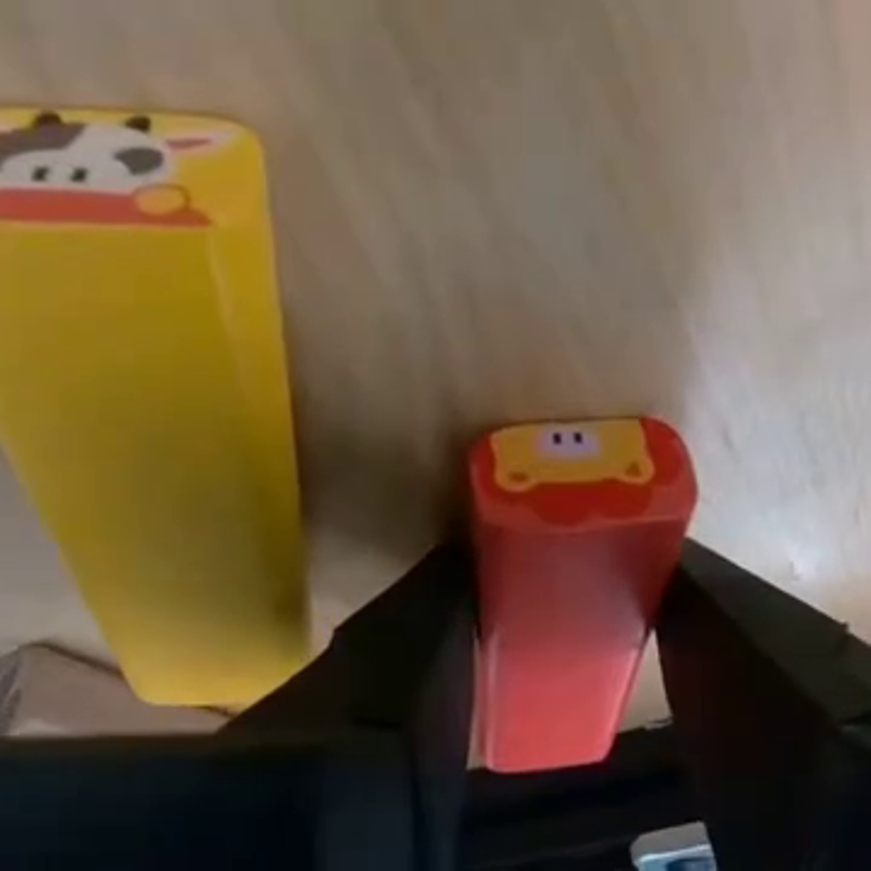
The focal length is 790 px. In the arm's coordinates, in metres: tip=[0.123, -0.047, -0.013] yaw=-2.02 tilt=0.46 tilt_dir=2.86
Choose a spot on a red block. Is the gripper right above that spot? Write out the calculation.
Red block: pixel (569, 545)
Spot straight below the gripper: (563, 573)
Offset right in the image ≈ -0.002 m
Offset up in the image ≈ 0.023 m
Image right, in the arm's axes = (cos(yaw), sin(yaw)) = (cos(-2.02), sin(-2.02)) = (-0.434, -0.901)
Image up, in the arm's axes = (-sin(yaw), cos(yaw)) = (0.901, -0.434)
Move = offset right * image right + offset up * image up = -0.002 * (-0.434, -0.901) + 0.023 * (0.901, -0.434) = (0.022, -0.008) m
New position = tip + move = (0.123, -0.047) + (0.022, -0.008) = (0.145, -0.055) m
Length of the move = sqrt(0.022^2 + (-0.008)^2) = 0.023 m
Lined up (within 0.02 m)? 0.023 >= 0.02, so no
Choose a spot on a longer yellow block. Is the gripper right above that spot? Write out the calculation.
Longer yellow block: pixel (122, 388)
Spot straight below the gripper: (563, 573)
Offset right in the image ≈ -0.042 m
Offset up in the image ≈ 0.048 m
Image right, in the arm's axes = (cos(yaw), sin(yaw)) = (cos(-2.02), sin(-2.02)) = (-0.434, -0.901)
Image up, in the arm's axes = (-sin(yaw), cos(yaw)) = (0.901, -0.434)
Move = offset right * image right + offset up * image up = -0.042 * (-0.434, -0.901) + 0.048 * (0.901, -0.434) = (0.061, 0.017) m
New position = tip + move = (0.123, -0.047) + (0.061, 0.017) = (0.184, -0.030) m
Length of the move = sqrt(0.061^2 + 0.017^2) = 0.063 m
Lined up (within 0.02 m)? 0.063 >= 0.02, so no
